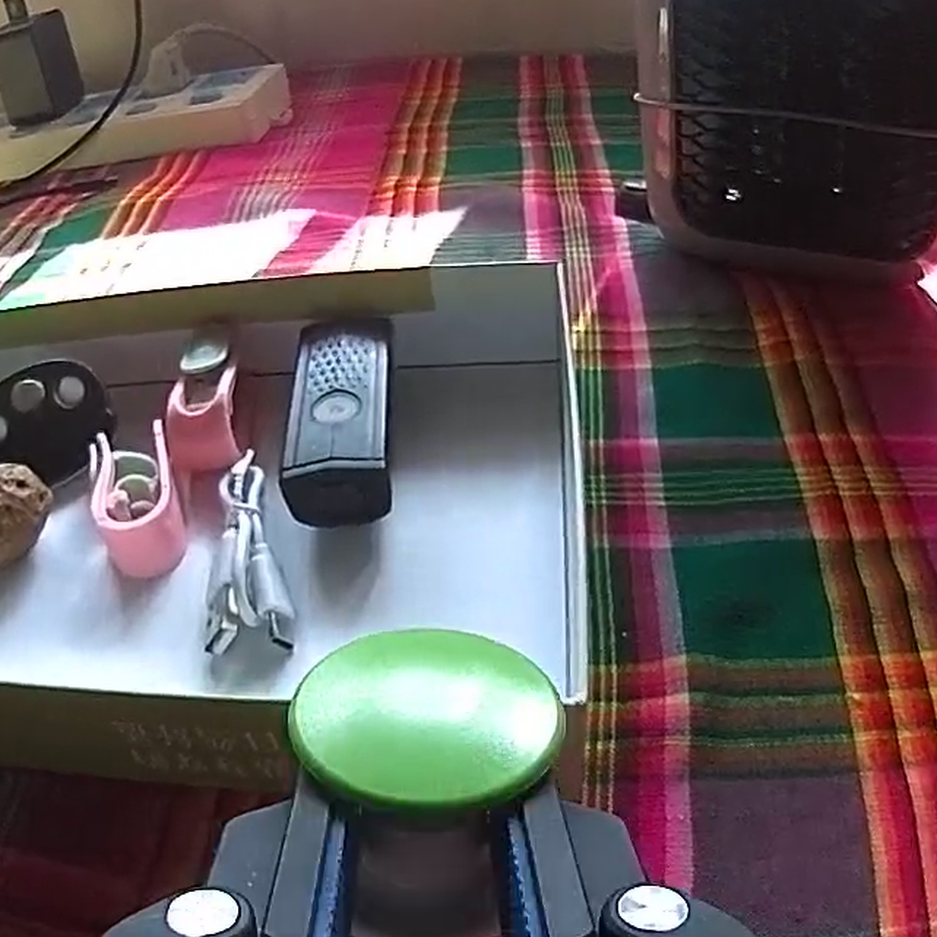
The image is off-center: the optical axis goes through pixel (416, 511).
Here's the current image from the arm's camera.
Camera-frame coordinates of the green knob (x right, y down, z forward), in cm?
(0.1, 2.4, 10.3)
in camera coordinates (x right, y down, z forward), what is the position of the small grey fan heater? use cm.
(12.4, -14.6, 23.2)
